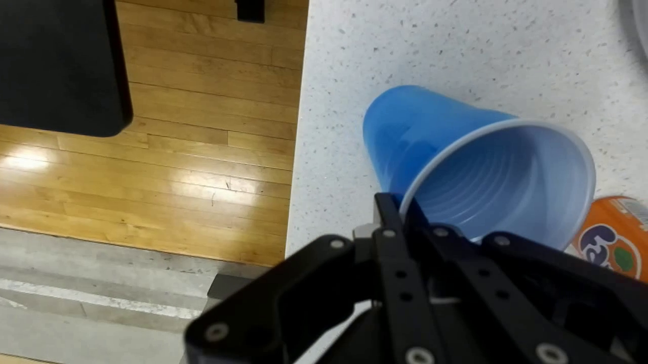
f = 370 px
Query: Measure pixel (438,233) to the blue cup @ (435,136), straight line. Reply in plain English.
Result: 1.9 in
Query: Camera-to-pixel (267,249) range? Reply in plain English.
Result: Pixel (267,249) sits about 59.5 in away.
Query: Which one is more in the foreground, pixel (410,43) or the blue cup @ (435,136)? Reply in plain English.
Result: Closer: the blue cup @ (435,136)
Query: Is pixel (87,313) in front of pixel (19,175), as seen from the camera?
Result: No.
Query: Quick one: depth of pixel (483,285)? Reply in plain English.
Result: I'd estimate 3.6 in.
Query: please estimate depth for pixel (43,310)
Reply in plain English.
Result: Roughly 70.8 in.
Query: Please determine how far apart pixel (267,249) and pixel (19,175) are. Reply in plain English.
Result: 39.0 in
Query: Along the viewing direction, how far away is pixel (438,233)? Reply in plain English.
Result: Looks like 5.0 in.
